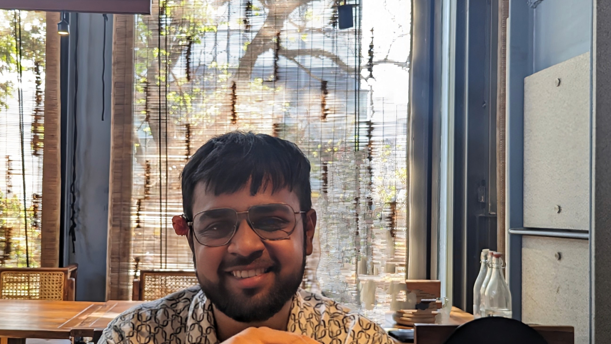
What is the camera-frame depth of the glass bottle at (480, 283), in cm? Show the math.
Edge pixels: (485, 248), (474, 317)
True span across the line of sight ~ 24.8 cm
Span in the image = sqrt((485 - 474)**2 + (317 - 248)**2) = 70 px
Focal length ~ 670 px
Distance = focal length * true span / span in the image = 670 * 24.8 / 70 = 237.4 cm
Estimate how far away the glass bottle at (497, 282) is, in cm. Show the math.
Edge pixels: (496, 252), (496, 316)
True span across the line of sight ~ 20.6 cm
Span in the image = 316 - 252 = 64 px
Distance = focal length * true span / span in the image = 670 * 20.6 / 64 = 215.7 cm
